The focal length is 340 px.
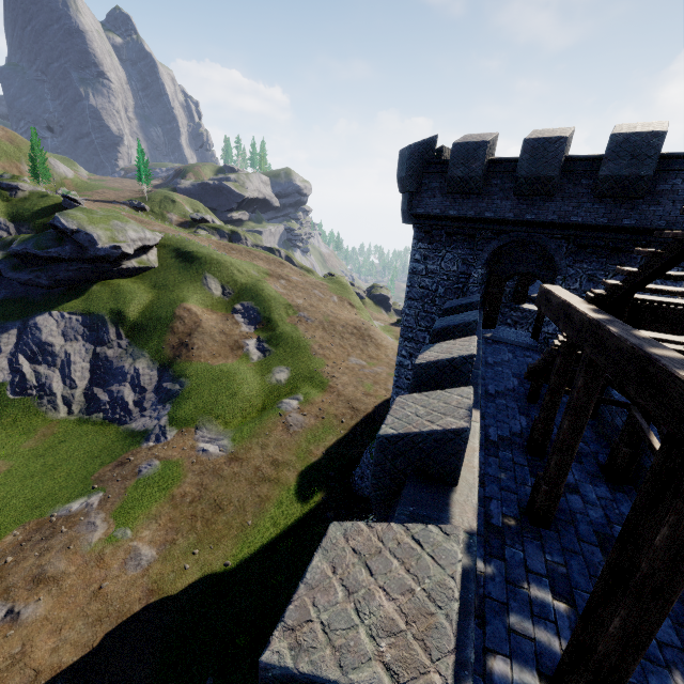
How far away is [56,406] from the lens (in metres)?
31.3

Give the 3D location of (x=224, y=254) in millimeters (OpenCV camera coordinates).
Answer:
(-16703, -12432, 48812)

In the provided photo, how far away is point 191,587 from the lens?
15.1m

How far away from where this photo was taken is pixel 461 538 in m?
2.91

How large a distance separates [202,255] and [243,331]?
46.5 feet

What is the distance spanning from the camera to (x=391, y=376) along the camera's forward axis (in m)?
33.0

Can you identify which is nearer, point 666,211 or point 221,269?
point 666,211

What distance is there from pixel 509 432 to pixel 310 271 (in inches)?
2519

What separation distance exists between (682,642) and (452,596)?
4151mm

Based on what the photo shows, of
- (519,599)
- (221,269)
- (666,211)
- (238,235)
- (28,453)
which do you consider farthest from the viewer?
(238,235)

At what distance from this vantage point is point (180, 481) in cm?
2091

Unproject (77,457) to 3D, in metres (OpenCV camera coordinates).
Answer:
(-20.09, 8.81, 25.97)

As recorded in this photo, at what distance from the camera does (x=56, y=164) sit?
2623 inches

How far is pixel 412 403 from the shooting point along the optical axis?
5.71 meters

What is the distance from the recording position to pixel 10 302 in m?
35.8

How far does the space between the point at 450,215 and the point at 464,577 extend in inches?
545

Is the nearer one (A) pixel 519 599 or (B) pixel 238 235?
(A) pixel 519 599

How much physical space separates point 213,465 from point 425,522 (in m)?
20.9

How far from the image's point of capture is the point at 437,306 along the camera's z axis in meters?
16.3

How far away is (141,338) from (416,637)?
4006 cm

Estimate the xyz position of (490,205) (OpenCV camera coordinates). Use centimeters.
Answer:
(588, -541, 1359)

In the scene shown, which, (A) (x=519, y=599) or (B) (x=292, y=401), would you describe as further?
(B) (x=292, y=401)

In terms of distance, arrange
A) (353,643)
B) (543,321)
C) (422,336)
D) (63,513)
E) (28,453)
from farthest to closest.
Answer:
(28,453) → (63,513) → (422,336) → (543,321) → (353,643)
